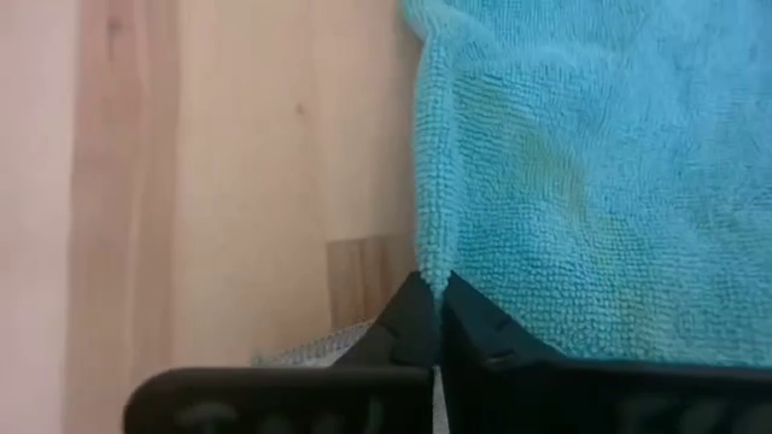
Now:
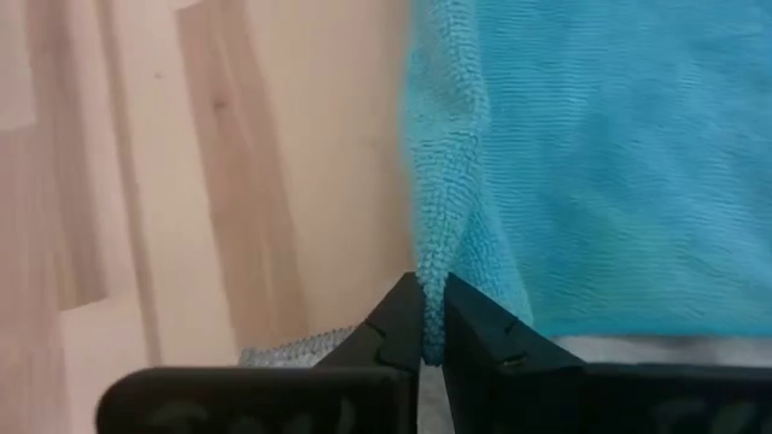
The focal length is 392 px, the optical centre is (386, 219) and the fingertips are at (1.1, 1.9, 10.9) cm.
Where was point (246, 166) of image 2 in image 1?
[135, 107]
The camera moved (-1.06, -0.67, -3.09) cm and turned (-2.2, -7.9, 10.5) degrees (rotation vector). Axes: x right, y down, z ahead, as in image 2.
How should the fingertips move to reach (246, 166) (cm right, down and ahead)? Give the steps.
Same point in image 1: (135, 107)
Lens distortion: small
Without the rotation = (135, 107) rotated by (2.2, 7.9, -10.5) degrees = (187, 140)
Shift in x = 187 − 246 = -59 px
Pixels from centre = 187 − 386 = -199 px
Depth = (focal length × move right − pixels from centre × move ahead) ÷ shift = (392 × (-1.06) − (-199) × (-3.09)) ÷ (-59) = (-415.52 − 614.91) ÷ (-59) = -1030.43 ÷ (-59) = 17.5 cm
Right of the camera = (x − centre x) × depth ÷ focal length = (246 − 386) × 17.5 ÷ 392 = -6.2 cm
Down from the camera = (y − centre y) × depth ÷ focal length = (166 − 219) × 17.5 ÷ 392 = -2.4 cm
From the fingertips = (right, down, depth) − fingertips = (-6.2, -2.4, 17.5) − (1.1, 1.9, 10.9) = (-7.3, -4.3, 6.6) cm
Between the fingers? no
